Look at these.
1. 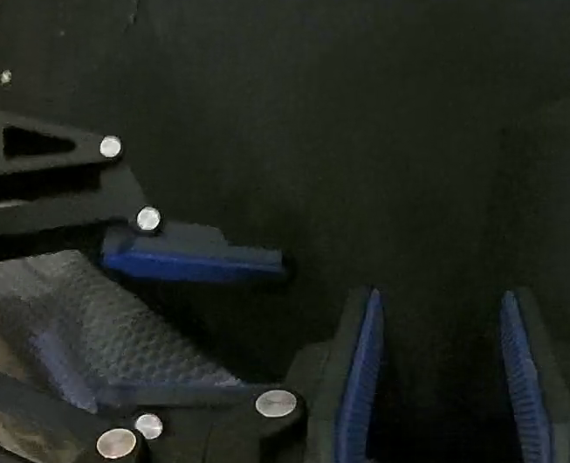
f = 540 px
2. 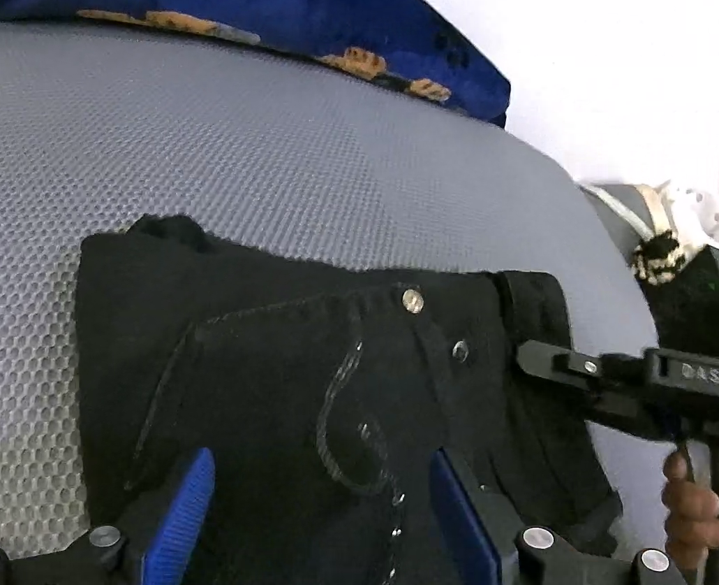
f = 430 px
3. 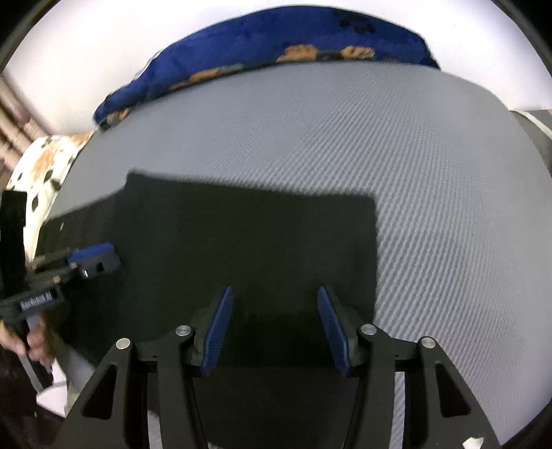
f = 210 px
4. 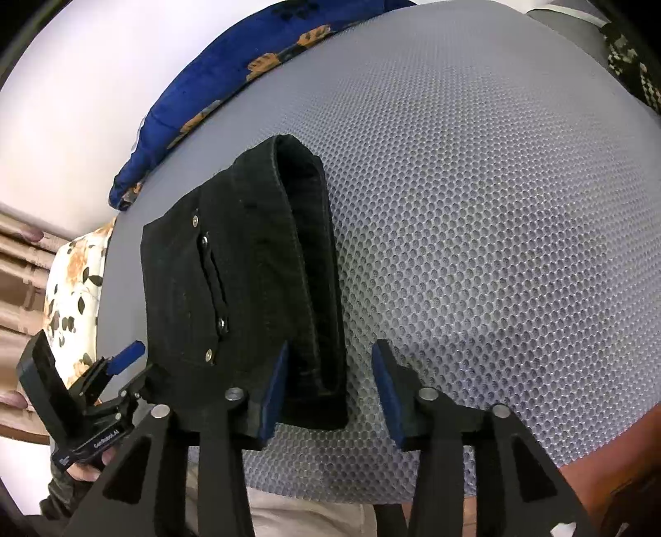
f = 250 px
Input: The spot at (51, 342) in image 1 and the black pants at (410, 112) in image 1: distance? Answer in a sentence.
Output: The straight-line distance between the spot at (51, 342) in image 1 and the black pants at (410, 112) in image 1 is 7.4 inches.
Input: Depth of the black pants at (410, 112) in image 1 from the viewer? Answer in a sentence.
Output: The distance between the lens and the black pants at (410, 112) in image 1 is 6.9 inches.
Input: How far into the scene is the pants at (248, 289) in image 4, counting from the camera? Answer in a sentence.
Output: Seen from the camera, the pants at (248, 289) in image 4 lies at a depth of 5.8 inches.
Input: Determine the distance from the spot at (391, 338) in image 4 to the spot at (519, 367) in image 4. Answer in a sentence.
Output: The spot at (391, 338) in image 4 and the spot at (519, 367) in image 4 sit about 3.1 inches from each other.
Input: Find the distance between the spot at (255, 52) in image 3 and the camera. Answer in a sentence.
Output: The spot at (255, 52) in image 3 appears at a camera distance of 10.2 inches.
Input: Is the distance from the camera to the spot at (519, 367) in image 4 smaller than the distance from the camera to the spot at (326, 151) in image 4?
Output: Yes
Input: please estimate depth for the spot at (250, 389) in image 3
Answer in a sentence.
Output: The spot at (250, 389) in image 3 lies at roughly 4.2 inches from the camera.
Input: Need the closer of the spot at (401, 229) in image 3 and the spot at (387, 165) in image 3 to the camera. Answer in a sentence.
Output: Weighing the spot at (401, 229) in image 3 against the spot at (387, 165) in image 3 for camera distance, the nearer is the spot at (401, 229) in image 3.
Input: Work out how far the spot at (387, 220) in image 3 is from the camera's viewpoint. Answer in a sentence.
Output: Relative to the camera, the spot at (387, 220) in image 3 sits at a depth of 5.7 inches.
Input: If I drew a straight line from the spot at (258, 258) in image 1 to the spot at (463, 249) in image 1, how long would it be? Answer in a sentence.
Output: From the spot at (258, 258) in image 1 to the spot at (463, 249) in image 1 it is 2.5 inches.
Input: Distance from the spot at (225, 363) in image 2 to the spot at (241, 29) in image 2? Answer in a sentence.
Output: As the crow flies, the spot at (241, 29) in image 2 to the spot at (225, 363) in image 2 is 13.2 inches.
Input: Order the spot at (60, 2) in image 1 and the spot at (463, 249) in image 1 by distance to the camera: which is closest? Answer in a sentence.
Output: Comparing how far the spot at (60, 2) in image 1 and the spot at (463, 249) in image 1 are from the camera, the nearer is the spot at (463, 249) in image 1.
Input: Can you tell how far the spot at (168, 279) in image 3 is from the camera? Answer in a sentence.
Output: Seen from the camera, the spot at (168, 279) in image 3 lies at a depth of 6.2 inches.
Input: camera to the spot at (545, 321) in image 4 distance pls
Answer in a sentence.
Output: The spot at (545, 321) in image 4 lies at roughly 3.9 inches from the camera.
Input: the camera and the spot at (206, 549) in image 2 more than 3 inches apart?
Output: Yes
